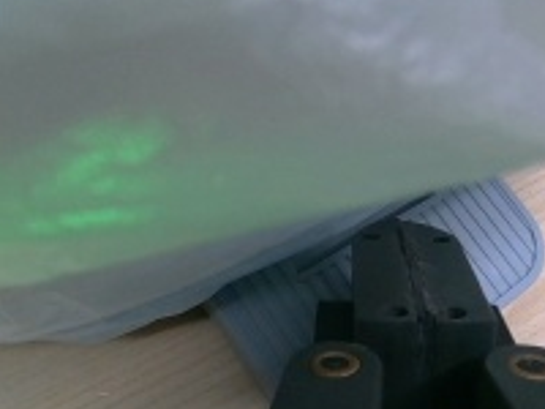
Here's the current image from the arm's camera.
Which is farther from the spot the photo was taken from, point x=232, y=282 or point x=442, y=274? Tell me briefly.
Looks like point x=232, y=282.
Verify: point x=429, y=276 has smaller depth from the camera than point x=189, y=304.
yes
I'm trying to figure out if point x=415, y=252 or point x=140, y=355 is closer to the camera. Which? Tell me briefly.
point x=415, y=252
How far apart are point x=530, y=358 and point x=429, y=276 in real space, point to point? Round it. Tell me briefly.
Best guess: 2 cm.
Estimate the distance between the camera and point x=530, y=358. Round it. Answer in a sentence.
The depth is 7 cm.
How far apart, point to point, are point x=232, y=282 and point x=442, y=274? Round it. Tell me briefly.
About 4 cm apart.
